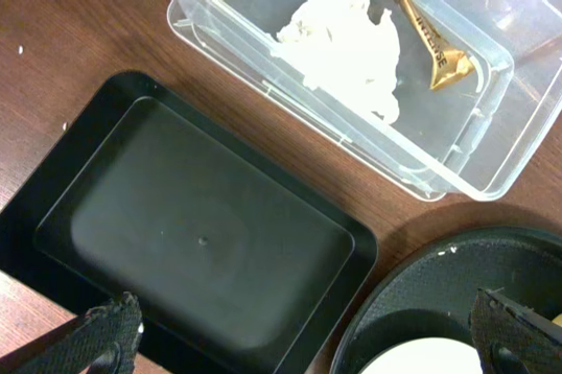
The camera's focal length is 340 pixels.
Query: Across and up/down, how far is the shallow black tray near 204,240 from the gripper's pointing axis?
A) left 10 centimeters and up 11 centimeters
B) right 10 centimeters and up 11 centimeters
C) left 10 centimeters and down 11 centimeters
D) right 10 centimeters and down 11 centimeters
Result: C
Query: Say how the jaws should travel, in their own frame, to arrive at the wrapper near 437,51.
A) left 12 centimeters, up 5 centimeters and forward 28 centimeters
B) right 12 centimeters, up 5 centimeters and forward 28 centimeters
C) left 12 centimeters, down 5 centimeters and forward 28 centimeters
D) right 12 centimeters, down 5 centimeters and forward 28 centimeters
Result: B
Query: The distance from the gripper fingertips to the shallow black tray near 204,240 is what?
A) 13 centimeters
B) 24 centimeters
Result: B
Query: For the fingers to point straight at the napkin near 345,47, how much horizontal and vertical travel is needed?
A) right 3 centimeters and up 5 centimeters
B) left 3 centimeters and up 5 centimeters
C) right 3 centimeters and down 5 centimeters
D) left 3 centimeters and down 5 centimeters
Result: A
